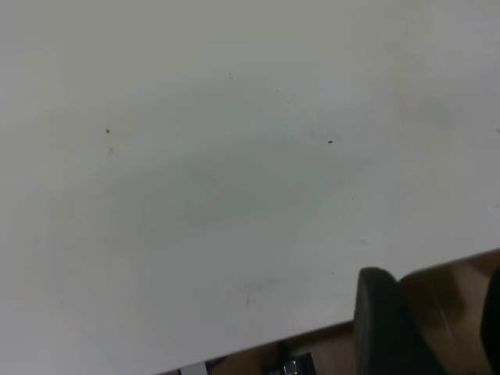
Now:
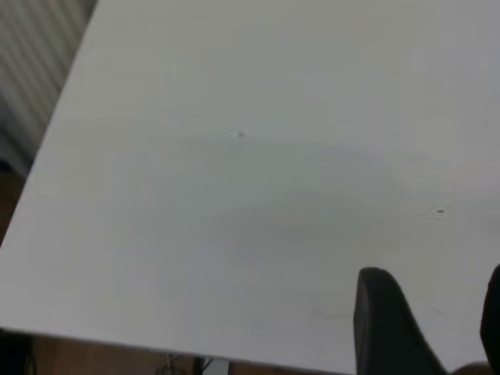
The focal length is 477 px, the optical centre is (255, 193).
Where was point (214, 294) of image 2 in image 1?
[143, 310]
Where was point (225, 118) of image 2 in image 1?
[87, 119]
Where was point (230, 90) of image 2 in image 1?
[81, 86]
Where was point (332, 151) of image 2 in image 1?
[212, 118]
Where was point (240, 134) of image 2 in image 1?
[110, 132]
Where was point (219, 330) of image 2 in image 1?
[160, 343]
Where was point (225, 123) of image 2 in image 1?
[89, 125]
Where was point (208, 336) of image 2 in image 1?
[151, 354]
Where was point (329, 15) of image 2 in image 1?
out of view
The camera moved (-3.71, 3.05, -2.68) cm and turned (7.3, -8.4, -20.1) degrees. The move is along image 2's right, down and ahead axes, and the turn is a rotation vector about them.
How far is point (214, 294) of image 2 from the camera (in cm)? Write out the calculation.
Match in image 1: (143, 310)
Lens distortion: small
Without the rotation = (143, 310) rotated by (-7.3, 8.4, 20.1) degrees = (167, 337)
Shift in x = 167 - 214 = -47 px
Pixels from centre = 167 - 255 = -88 px
Depth = (focal length × move right - pixels from centre × move ahead) / shift = (477 × (-3.71) - (-88) × (-2.68)) / (-47) = (-1769.67 - 235.84) / (-47) = -2005.51 / (-47) = 42.7 cm
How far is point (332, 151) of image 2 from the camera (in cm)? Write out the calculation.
Match in image 1: (212, 118)
Lens distortion: small
Without the rotation = (212, 118) rotated by (-7.3, 8.4, 20.1) degrees = (298, 180)
Shift in x = 298 - 332 = -34 px
Pixels from centre = 298 - 255 = 43 px
Depth = (focal length × move right - pixels from centre × move ahead) / shift = (477 × (-3.71) - 43 × (-2.68)) / (-34) = (-1769.67 - (-115.24)) / (-34) = -1654.43 / (-34) = 48.7 cm
